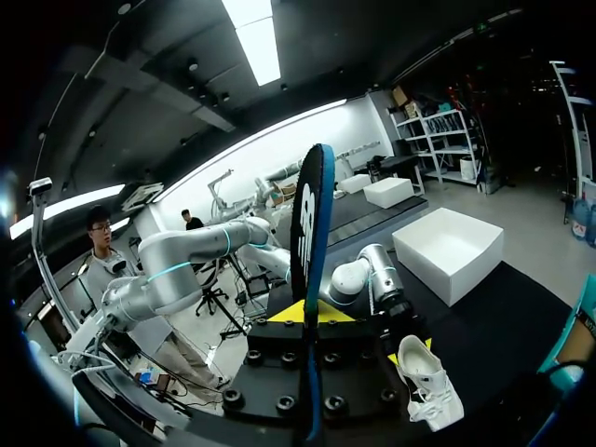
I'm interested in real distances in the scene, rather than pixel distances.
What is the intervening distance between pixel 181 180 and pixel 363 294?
5138mm

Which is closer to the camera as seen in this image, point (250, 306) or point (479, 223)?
point (479, 223)

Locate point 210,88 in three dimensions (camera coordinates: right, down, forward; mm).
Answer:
(-1738, -2426, 2375)

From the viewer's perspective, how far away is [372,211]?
1.512 metres

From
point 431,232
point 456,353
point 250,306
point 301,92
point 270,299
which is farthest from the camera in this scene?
point 301,92

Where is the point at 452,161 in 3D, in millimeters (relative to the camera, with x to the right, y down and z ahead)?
(2963, -1431, 3188)

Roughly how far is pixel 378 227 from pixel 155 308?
1289 mm

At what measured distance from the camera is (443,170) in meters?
3.406

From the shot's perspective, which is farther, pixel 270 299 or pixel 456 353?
pixel 270 299

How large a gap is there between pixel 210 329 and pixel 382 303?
2.567 metres

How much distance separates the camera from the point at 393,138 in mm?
4195

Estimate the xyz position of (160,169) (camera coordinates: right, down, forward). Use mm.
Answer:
(-4174, -1659, 4017)

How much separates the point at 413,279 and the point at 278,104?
4.681m

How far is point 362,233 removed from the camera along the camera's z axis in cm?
128.7

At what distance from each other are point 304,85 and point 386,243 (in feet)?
14.979

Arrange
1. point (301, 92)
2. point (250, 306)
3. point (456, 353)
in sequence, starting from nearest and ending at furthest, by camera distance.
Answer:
point (456, 353), point (250, 306), point (301, 92)

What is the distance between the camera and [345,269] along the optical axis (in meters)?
0.568

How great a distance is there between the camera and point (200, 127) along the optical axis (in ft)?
12.079

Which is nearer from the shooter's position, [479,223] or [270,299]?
[479,223]

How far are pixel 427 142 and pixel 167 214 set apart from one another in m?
6.965

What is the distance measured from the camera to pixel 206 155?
411.1cm

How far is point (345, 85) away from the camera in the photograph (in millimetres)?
3834

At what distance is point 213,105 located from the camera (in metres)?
2.663
